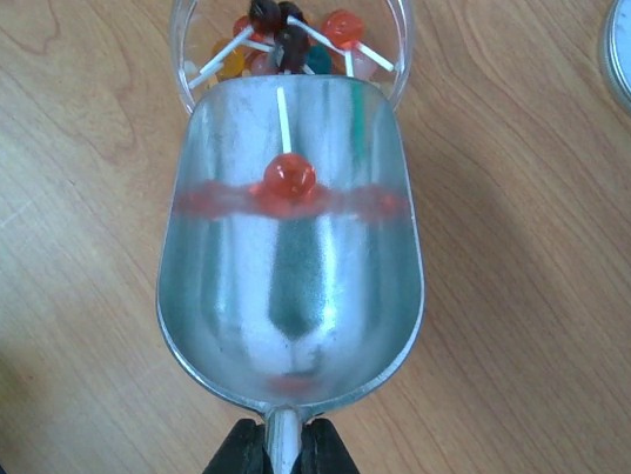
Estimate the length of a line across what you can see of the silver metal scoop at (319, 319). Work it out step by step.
True size ≈ 5.6 cm
Opposite edges: (159, 319), (421, 319)
Apparent size = 421 - 159 = 262 px
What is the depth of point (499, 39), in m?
0.211
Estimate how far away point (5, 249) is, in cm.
21.6
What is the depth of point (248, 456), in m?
0.075
